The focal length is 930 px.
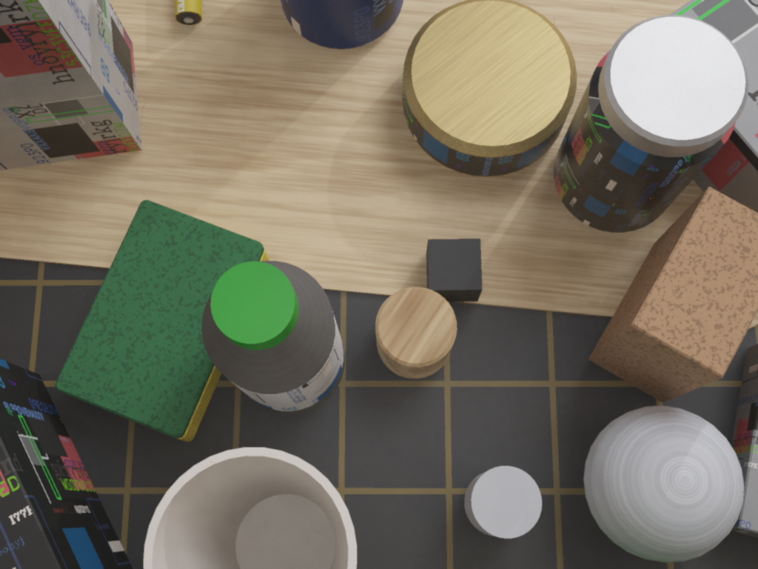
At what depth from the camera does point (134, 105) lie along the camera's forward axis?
1.565ft

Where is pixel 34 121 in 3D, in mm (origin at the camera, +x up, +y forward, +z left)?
(76, 432, 160)

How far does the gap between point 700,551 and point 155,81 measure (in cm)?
34.9

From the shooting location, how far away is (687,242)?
37.7cm

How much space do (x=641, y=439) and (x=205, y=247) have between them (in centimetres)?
21.5

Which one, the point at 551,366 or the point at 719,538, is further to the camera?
the point at 551,366

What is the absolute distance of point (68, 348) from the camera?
0.46 meters

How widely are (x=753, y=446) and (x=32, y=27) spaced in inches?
13.80

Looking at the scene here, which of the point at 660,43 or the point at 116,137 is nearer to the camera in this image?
the point at 660,43

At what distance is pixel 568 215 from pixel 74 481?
0.881 ft

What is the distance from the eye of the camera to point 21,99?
410mm

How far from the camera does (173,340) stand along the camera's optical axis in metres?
0.43

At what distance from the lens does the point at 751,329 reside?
17.93 inches

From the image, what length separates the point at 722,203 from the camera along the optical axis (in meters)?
0.38

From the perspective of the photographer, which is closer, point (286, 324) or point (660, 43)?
point (286, 324)

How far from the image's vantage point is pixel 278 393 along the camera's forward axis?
1.222ft

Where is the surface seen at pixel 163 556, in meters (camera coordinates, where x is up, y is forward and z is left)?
(-0.098, 0.336, 0.078)
